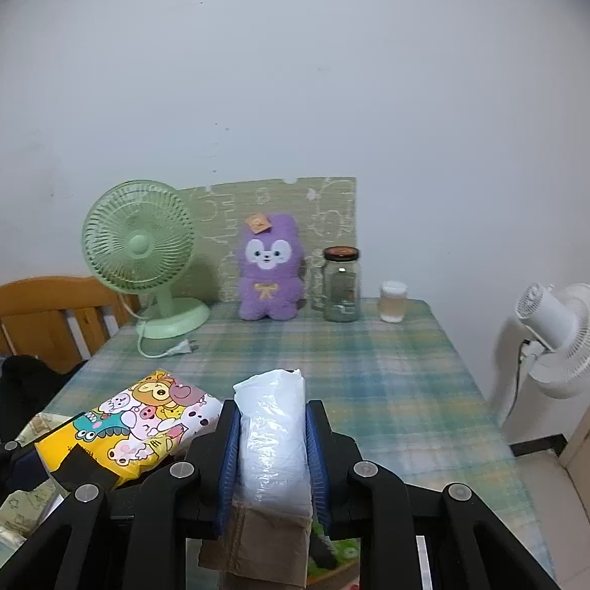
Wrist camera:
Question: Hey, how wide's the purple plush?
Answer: 12.2 cm

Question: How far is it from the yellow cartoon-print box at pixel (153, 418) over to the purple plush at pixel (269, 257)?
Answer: 53.0 cm

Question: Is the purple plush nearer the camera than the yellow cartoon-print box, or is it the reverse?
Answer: the yellow cartoon-print box

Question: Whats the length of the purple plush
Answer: 21.6 cm

